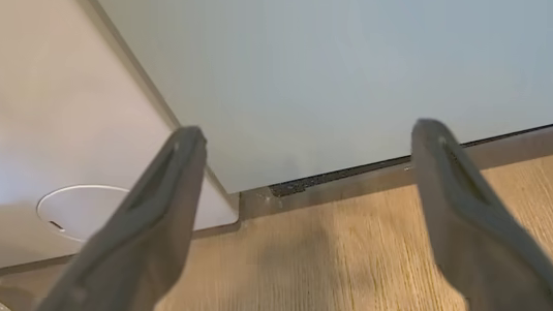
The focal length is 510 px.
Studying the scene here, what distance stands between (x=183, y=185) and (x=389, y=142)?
0.335 meters

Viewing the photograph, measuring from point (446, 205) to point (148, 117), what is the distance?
310 millimetres

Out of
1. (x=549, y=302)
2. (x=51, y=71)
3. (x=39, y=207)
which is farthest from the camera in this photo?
(x=39, y=207)

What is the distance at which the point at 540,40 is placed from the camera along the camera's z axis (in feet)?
1.064

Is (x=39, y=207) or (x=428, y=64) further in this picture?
(x=39, y=207)

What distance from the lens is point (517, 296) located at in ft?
0.242

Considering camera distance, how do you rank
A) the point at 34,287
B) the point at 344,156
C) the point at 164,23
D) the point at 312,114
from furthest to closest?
the point at 34,287 → the point at 344,156 → the point at 312,114 → the point at 164,23

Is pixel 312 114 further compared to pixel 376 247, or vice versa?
pixel 376 247

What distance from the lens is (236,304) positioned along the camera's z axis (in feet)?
1.626

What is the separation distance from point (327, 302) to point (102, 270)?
0.417m

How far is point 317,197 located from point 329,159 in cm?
11.2

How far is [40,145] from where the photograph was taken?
1.280 ft

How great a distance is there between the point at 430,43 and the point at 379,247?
22.5cm

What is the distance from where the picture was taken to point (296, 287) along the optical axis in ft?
1.596

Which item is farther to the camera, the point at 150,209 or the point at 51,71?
the point at 51,71

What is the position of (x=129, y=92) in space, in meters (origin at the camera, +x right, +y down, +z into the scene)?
(-0.100, -0.043, 0.347)

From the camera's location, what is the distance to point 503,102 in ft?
1.234

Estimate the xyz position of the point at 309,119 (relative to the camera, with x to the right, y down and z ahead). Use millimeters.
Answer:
(25, -27, 380)

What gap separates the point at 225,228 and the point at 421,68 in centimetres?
28.7

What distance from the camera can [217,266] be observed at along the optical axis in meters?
0.523

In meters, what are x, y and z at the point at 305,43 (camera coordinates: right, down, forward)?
(0.019, -0.071, 0.318)

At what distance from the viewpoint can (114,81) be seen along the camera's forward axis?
13.30 inches

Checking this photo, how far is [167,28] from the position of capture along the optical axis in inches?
11.88
